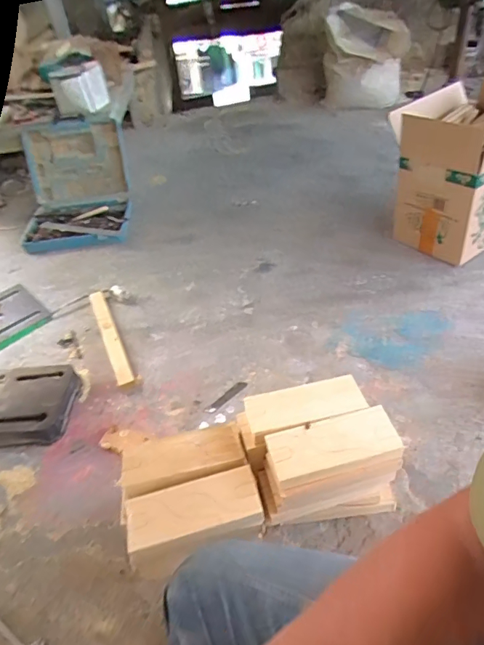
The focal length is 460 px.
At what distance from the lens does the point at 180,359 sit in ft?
3.289

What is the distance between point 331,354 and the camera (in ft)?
3.177

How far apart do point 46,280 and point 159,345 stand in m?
0.522

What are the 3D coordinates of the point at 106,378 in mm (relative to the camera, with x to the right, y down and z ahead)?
(-292, 121, 984)

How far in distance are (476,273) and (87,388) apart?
0.934 m

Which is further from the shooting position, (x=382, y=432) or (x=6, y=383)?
(x=6, y=383)

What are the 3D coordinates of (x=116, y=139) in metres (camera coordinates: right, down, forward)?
(-0.449, -0.657, 1.634)

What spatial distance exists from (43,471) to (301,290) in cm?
70.8

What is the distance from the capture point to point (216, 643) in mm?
452

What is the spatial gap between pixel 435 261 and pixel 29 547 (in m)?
1.066

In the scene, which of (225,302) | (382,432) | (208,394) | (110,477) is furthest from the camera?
(225,302)

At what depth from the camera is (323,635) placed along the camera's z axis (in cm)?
32.7

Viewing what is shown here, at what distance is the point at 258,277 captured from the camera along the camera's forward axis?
1232mm

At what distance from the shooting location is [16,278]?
1378mm

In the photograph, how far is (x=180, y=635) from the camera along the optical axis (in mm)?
476

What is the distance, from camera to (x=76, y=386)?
0.982 metres

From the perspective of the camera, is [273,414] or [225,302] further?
[225,302]

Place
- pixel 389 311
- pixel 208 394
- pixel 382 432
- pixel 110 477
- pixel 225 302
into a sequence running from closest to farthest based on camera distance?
1. pixel 382 432
2. pixel 110 477
3. pixel 208 394
4. pixel 389 311
5. pixel 225 302

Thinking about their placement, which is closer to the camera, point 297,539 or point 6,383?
point 297,539

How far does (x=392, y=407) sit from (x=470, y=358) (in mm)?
203

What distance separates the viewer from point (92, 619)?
2.072ft

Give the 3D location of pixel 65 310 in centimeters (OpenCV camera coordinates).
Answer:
(-46.7, -3.2, 120.8)

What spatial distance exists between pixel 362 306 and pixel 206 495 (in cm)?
63.0
